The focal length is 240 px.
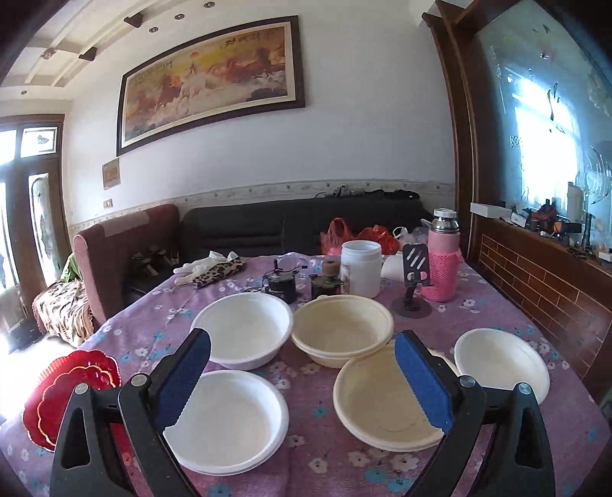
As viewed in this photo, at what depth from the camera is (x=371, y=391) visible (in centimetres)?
24.5

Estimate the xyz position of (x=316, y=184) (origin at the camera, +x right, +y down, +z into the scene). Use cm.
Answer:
(10.8, -58.4, 167.0)

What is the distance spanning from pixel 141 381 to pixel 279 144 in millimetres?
1792

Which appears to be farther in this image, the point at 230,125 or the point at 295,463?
the point at 230,125

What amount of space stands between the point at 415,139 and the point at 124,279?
228.0cm

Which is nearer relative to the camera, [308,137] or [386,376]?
[386,376]

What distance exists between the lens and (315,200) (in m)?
1.570

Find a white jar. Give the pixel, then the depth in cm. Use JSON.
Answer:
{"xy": [361, 268], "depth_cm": 44.4}

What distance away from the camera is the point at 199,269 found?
1.974 ft

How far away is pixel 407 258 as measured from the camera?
0.403 metres

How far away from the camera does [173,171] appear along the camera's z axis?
1.698m

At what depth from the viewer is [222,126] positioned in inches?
61.13

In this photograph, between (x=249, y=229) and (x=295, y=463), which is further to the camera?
(x=249, y=229)

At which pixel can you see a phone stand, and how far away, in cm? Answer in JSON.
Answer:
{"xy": [415, 283], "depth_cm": 40.1}

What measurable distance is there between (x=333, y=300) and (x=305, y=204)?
49.57 inches

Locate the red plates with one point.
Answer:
(69, 386)

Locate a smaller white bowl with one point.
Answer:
(501, 363)

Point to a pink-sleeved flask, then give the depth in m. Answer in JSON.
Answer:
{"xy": [443, 260], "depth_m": 0.390}

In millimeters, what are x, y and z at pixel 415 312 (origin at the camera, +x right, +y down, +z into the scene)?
(216, 93, 405)

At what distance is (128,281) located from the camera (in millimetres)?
1163

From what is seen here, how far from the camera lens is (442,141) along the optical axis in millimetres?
1460

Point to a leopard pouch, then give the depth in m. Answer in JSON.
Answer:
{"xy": [218, 272], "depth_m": 0.604}

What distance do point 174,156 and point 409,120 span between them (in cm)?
194.7
